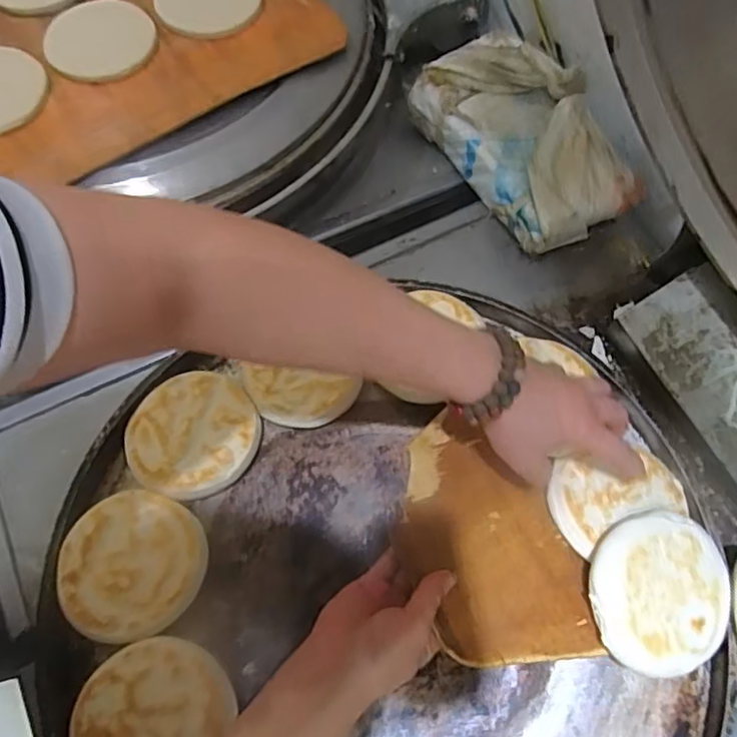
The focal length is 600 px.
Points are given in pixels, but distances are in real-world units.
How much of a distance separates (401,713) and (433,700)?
0.087 ft

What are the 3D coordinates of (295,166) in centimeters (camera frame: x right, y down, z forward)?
(-7.3, -20.3, 60.1)

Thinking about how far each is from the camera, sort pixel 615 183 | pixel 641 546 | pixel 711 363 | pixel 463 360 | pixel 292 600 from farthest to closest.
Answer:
pixel 615 183 > pixel 711 363 > pixel 292 600 > pixel 641 546 > pixel 463 360

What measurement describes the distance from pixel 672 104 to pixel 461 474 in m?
0.326

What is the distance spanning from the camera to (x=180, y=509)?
1.656 ft

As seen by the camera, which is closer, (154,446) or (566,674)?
(566,674)

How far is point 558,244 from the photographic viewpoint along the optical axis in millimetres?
651

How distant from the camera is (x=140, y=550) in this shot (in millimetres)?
485

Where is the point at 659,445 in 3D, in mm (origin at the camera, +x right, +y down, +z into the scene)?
(260, 68, 535)

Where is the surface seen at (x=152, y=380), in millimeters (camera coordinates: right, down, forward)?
(-200, 11, 554)

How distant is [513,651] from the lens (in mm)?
441

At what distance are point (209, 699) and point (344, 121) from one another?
53.8cm

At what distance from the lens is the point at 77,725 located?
436 mm

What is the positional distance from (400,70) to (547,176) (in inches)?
11.47

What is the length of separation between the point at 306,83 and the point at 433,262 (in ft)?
0.748

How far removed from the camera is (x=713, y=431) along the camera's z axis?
556mm

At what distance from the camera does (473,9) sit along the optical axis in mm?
739

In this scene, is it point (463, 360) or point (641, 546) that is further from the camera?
point (641, 546)

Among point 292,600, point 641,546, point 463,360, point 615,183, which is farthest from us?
point 615,183

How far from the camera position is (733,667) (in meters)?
0.450

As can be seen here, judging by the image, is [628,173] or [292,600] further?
[628,173]

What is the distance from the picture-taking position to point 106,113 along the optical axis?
593mm

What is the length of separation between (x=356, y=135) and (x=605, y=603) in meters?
0.492
